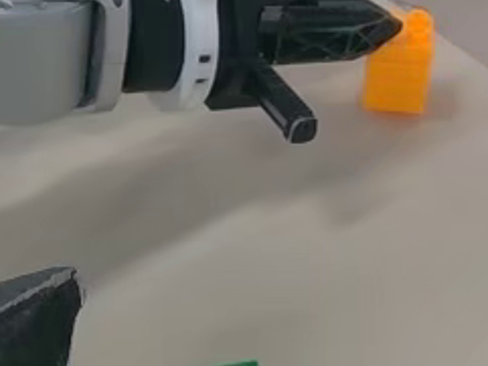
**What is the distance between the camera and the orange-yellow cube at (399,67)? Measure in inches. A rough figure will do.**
15 in

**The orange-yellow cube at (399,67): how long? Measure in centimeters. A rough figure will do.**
5 cm

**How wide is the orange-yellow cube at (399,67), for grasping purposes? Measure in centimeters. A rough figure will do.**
3 cm

